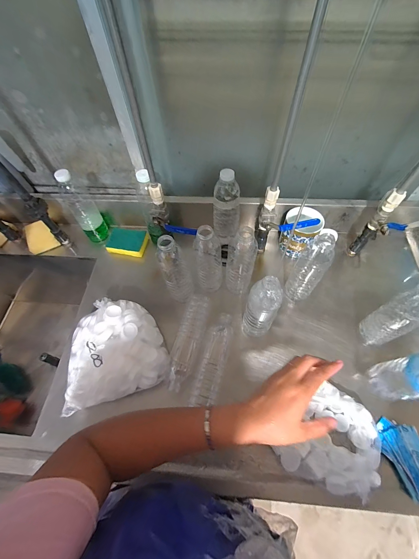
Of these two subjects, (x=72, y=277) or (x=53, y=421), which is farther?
(x=72, y=277)

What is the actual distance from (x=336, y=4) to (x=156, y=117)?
47.8 centimetres

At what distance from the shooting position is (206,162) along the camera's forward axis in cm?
66.9

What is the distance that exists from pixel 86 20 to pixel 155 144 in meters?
0.24

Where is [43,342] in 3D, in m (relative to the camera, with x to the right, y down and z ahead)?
(-0.692, 0.263, 1.037)

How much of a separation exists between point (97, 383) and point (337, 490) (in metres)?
0.46

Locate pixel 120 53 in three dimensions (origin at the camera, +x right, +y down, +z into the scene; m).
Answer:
(-0.166, -0.421, 0.464)

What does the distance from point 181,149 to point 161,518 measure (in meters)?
0.69

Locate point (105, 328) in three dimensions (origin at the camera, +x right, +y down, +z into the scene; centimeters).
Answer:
(-20.2, 9.5, 48.4)

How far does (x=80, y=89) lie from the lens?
1.852 feet

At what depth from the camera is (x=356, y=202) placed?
24.20 inches

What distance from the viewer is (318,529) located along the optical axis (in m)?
1.03

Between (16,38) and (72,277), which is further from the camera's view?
(72,277)

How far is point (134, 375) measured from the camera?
487 millimetres

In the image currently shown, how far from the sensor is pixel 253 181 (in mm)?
687

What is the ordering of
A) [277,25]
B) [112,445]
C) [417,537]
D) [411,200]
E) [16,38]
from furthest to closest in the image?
[417,537] > [411,200] > [277,25] > [16,38] > [112,445]

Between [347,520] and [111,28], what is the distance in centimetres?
174.7

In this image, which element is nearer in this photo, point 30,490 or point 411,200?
point 30,490

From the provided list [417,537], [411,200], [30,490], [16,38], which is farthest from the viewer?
[417,537]

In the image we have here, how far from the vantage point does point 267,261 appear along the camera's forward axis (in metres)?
0.66

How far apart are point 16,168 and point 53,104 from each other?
242 millimetres

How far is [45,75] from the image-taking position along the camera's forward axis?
0.55 m

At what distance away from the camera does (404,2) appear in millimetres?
532
